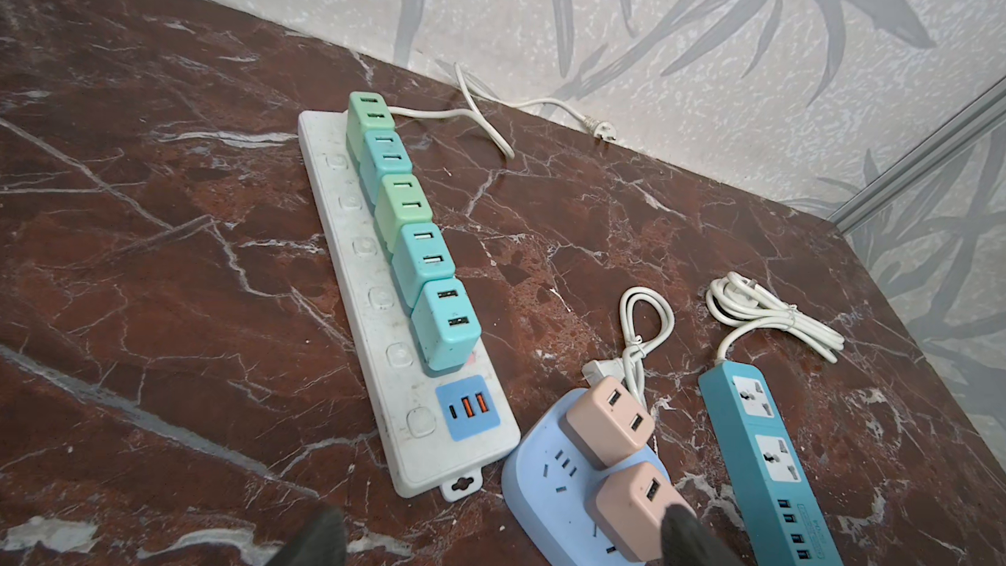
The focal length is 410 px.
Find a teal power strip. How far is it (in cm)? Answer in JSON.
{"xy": [796, 553], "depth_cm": 29.0}
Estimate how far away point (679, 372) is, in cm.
39.0
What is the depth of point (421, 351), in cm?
26.8
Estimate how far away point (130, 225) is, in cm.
27.3
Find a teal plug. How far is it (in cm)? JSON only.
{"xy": [446, 327], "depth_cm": 23.2}
